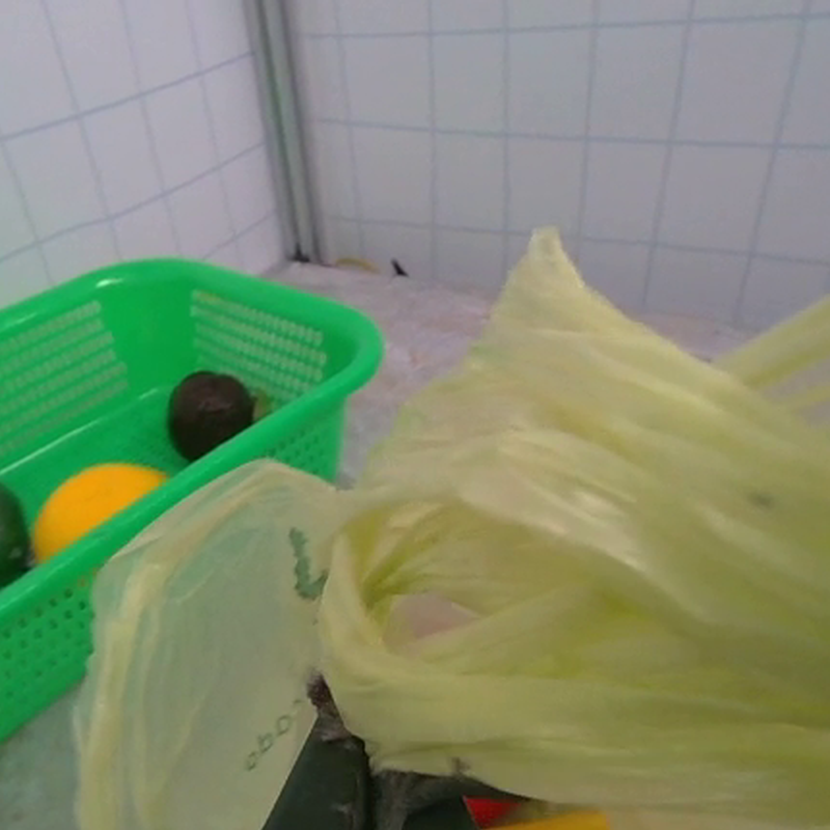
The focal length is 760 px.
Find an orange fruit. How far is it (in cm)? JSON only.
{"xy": [99, 491], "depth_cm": 39.5}
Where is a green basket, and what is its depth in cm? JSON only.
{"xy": [47, 387], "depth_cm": 52.8}
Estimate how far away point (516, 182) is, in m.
0.695
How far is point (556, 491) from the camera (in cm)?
9.0
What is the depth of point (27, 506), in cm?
48.6
